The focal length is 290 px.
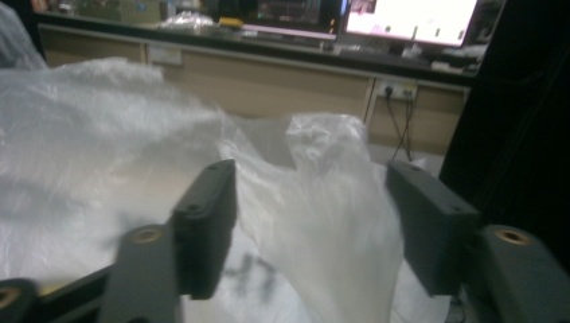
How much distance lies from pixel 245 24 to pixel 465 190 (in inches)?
58.44

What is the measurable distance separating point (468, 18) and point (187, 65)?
1413 millimetres

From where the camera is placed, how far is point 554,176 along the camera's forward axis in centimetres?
94.3

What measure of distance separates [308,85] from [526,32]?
880 mm

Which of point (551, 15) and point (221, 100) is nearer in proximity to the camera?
point (551, 15)

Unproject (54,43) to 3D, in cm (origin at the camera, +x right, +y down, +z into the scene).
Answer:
(-129.1, -66.8, 162.7)

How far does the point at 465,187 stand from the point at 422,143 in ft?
1.326

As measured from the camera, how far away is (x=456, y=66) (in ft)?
5.069

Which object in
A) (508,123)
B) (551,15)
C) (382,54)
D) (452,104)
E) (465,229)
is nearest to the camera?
(465,229)

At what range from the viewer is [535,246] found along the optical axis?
0.065 meters

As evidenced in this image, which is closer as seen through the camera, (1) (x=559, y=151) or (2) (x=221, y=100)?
(1) (x=559, y=151)

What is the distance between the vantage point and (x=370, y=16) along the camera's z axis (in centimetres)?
156.4

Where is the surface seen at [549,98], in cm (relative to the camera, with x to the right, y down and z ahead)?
(79.8, -19.2, 87.2)

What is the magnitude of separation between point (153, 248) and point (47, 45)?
2154 millimetres

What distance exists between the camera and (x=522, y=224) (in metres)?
1.042

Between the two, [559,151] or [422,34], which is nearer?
[559,151]

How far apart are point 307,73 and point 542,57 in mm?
910

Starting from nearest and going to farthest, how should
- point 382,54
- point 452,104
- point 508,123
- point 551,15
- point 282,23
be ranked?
point 551,15 < point 508,123 < point 452,104 < point 382,54 < point 282,23

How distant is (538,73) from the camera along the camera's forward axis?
0.910 m

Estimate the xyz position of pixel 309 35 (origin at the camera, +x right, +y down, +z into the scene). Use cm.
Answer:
(15.6, -76.5, 175.5)

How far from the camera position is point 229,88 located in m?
1.595

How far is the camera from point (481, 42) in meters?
1.542

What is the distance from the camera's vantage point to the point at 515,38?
2.985 ft
